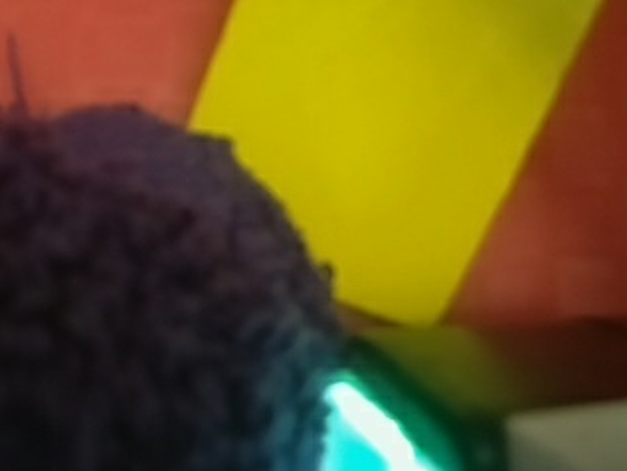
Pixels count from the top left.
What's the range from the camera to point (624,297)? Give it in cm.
Seen from the camera, point (624,297) lies at a depth of 7.7 centimetres.

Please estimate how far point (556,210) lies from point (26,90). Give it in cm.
The direct distance between point (556,210) and point (26,90) works out to 5.8 centimetres.

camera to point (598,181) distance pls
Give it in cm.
The distance from the camera to point (598,181) is 7.7 centimetres.

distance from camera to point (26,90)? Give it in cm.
The camera is separated from point (26,90) by 6.3 centimetres.

